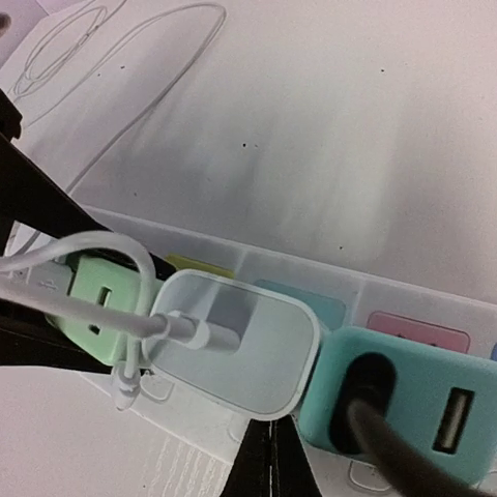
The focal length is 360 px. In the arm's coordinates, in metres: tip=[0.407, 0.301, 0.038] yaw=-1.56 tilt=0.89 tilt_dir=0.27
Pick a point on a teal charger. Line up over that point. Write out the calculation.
Teal charger: at (448, 403)
Where the gripper would land: (302, 418)
Gap right in the image: about 0.044 m
Gap up in the image: about 0.008 m
Image right, in the arm's axes = (cos(yaw), sin(yaw)) = (cos(-1.56), sin(-1.56)) = (0.011, -1.000)
Image up, in the arm's axes = (-sin(yaw), cos(yaw)) = (1.000, 0.011)
Move = gap right * image right + gap up * image up = 0.044 * (0.011, -1.000) + 0.008 * (1.000, 0.011) = (0.008, -0.044) m
Target = tip + move = (0.407, 0.301) + (0.008, -0.044) = (0.415, 0.257) m
Length of the move = sqrt(0.008^2 + (-0.044)^2) = 0.045 m
Lined up before the move (within 0.02 m)? 0.045 >= 0.02, so no
